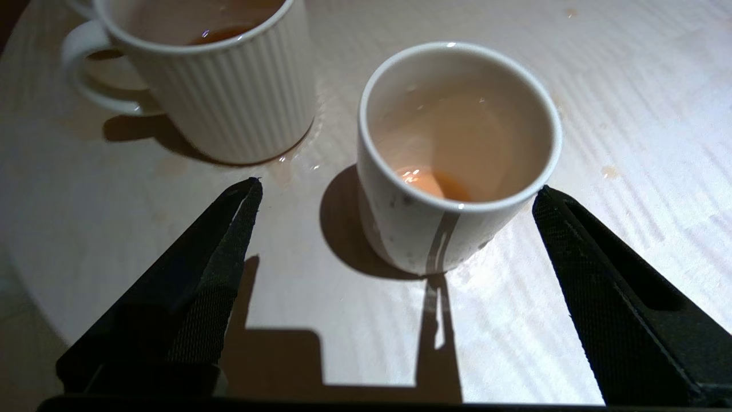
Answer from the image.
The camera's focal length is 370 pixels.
Q1. Roughly how far is the little tea seen at <437, 184> from the spot at pixel <387, 223> in the actual scene?
A1. 7.9cm

Q2. Could you estimate how far the cup seen at <457, 154> is from the camera?
A2. 21.2cm

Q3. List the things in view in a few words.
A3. White cups, brownish liquid, pale tabletop, black gripper fingers

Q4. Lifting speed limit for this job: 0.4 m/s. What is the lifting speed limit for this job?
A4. The lifting speed limit is 0.4 m/s.

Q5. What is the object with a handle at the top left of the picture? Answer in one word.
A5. Cup

Q6. depth of the little tea seen at <437, 184>
A6. 23.4cm

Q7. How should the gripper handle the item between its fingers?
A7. Grip it gently by its sides and keep it upright so the liquid inside doesn't spill.

